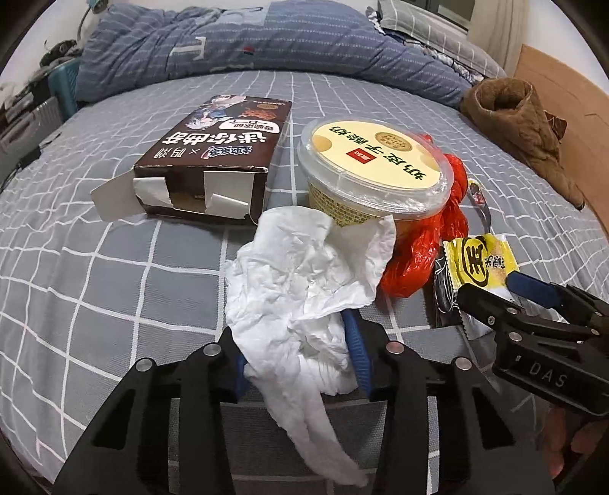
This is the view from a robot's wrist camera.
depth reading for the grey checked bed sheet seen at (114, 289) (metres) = 0.107
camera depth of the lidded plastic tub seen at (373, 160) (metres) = 0.102
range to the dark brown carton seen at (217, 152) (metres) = 0.121
